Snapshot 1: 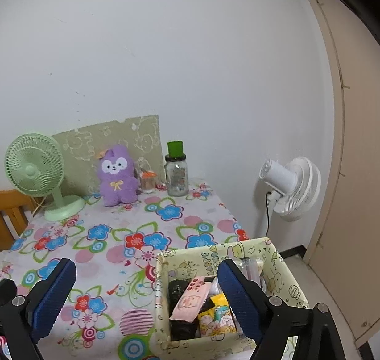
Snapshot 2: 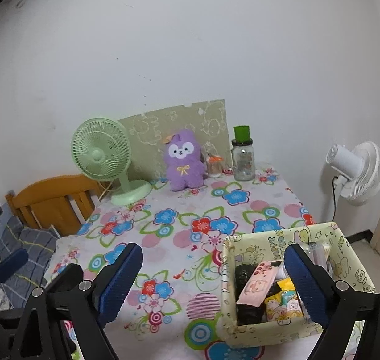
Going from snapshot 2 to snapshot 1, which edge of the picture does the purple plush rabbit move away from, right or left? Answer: right
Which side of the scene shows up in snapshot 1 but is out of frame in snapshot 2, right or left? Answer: right
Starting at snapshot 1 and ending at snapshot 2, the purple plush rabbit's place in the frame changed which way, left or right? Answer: right
